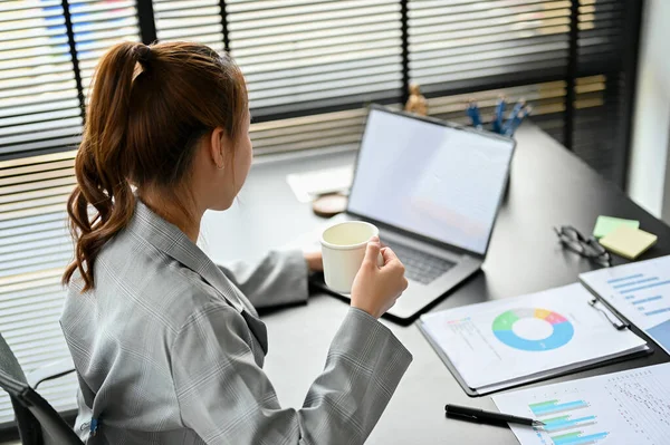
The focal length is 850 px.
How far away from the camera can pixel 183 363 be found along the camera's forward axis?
1.11 m

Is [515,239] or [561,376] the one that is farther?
[515,239]

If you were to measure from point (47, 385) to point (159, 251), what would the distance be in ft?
4.30

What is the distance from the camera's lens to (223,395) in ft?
3.64

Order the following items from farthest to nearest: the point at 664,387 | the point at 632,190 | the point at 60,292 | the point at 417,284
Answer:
the point at 632,190 > the point at 60,292 > the point at 417,284 > the point at 664,387

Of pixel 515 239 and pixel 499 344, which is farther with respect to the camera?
pixel 515 239

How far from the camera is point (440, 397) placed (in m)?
1.40

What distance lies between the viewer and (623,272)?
169 cm

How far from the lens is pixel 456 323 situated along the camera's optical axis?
1570mm

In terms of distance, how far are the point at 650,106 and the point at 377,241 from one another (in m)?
1.57

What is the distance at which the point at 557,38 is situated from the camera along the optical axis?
2.54 m

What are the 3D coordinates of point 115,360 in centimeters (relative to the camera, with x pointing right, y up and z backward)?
(-31, -19, -119)

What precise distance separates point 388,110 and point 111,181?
864mm

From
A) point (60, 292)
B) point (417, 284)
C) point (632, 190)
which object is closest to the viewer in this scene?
point (417, 284)

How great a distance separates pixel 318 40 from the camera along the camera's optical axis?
2389 millimetres

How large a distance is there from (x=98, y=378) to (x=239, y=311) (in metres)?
0.23

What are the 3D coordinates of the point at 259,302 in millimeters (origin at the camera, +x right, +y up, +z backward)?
(-147, -157, -1668)

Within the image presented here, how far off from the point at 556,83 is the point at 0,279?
1697mm

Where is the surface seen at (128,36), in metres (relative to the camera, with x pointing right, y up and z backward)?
(-0.54, 0.49, -2.25)

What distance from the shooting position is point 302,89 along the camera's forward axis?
2430 mm

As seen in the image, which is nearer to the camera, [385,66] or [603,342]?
[603,342]

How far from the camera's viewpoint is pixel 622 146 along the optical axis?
8.86 ft

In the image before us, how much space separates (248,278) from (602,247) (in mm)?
730
